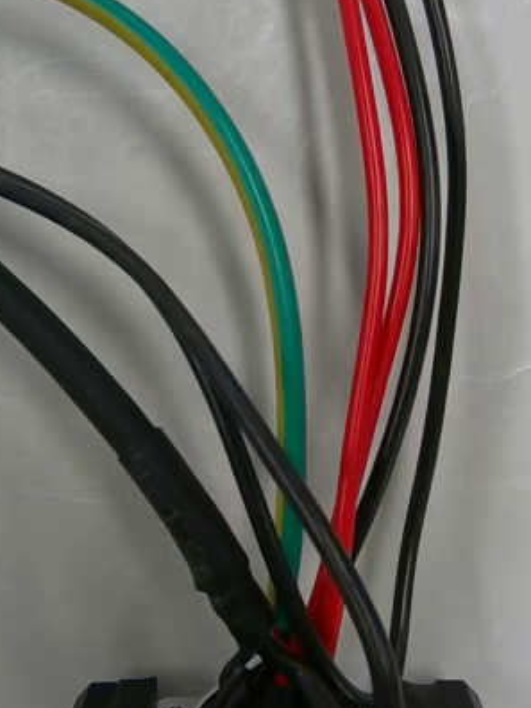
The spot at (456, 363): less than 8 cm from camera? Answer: no
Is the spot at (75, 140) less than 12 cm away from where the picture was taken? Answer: yes
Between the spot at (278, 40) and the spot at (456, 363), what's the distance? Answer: around 5.0 cm
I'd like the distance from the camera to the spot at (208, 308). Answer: around 9.7 cm
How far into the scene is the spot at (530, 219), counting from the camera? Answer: around 9.6 cm
